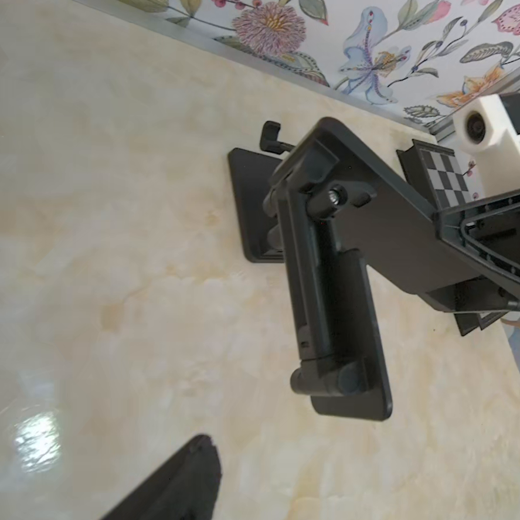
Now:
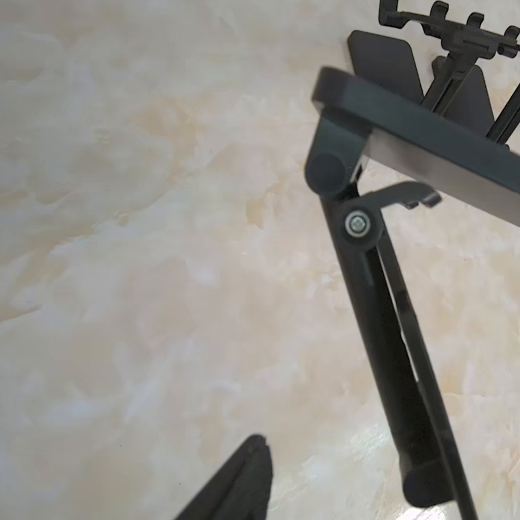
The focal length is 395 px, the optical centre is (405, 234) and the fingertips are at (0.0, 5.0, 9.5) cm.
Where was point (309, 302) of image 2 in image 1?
[163, 412]
